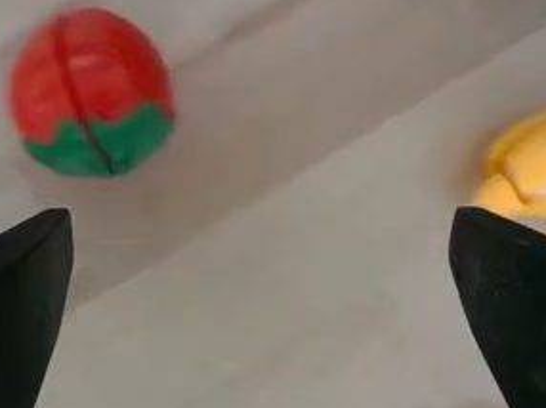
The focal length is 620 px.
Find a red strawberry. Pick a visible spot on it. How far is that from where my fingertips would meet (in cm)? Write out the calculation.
Where the fingertips would meet: at (246, 234), depth ≈ 11.0 cm
Red strawberry: at (92, 94), depth ≈ 13.8 cm
Ahead = object depth − fingertip depth = 13.8 − 11.0 = 2.8 cm
Right of the fingertips ≈ -3.2 cm
Down from the fingertips ≈ -2.6 cm
Straight-line distance = √(ahead² + right² + down²) = √(2.8² + (-3.2)² + (-2.6)²) = 5.0 cm
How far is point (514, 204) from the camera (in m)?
0.183
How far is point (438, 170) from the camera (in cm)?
19.4
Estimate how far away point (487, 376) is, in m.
0.204
